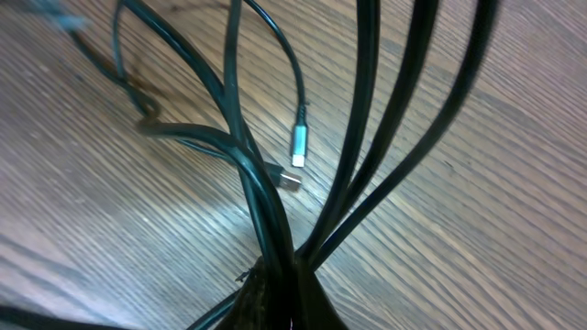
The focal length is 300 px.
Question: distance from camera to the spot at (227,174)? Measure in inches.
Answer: 7.9 inches.

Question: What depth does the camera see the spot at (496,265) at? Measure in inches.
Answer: 8.0 inches.

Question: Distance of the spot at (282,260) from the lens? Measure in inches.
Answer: 3.3 inches.

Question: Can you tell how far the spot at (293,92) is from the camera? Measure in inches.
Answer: 8.6 inches.

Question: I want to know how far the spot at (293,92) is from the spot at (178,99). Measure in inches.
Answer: 3.2 inches.

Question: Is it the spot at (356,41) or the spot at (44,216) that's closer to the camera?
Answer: The spot at (44,216).

